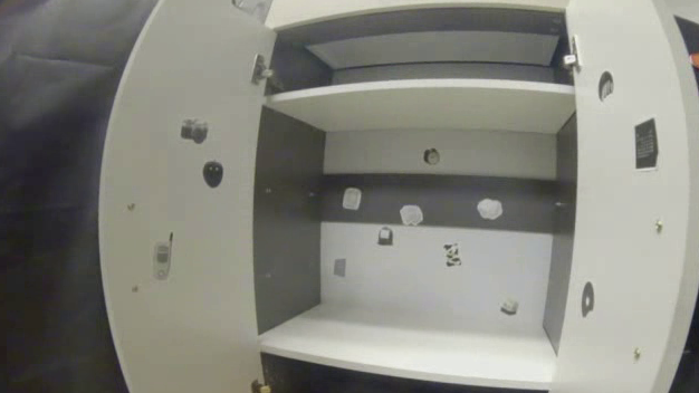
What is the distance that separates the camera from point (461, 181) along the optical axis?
2.332 feet

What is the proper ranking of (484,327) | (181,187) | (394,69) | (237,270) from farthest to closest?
(394,69) > (484,327) > (237,270) > (181,187)

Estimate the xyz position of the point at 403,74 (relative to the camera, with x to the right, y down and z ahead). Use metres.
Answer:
(0.105, -0.313, 0.754)

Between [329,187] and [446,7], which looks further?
[329,187]

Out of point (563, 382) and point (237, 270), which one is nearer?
point (563, 382)

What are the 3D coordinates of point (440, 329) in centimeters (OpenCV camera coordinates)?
(17.0, 28.5, 61.7)

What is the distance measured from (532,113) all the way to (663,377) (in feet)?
1.606

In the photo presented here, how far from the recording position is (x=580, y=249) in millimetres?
353

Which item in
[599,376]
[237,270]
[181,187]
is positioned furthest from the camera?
[237,270]

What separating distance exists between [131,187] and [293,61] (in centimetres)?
42.3

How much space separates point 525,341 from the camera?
542 mm

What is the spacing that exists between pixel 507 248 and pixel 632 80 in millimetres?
528

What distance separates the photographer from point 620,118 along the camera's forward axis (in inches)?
9.51

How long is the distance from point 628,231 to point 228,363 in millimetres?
520

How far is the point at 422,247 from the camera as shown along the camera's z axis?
734 millimetres

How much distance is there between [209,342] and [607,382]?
46.4 centimetres

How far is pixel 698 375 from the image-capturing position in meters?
0.516

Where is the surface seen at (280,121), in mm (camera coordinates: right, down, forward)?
(-123, -154, 617)

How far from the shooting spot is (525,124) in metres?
0.589

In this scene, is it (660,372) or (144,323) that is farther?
(144,323)

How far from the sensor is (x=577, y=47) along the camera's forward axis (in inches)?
14.18

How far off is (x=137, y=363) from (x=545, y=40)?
794 millimetres

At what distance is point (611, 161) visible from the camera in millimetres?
266
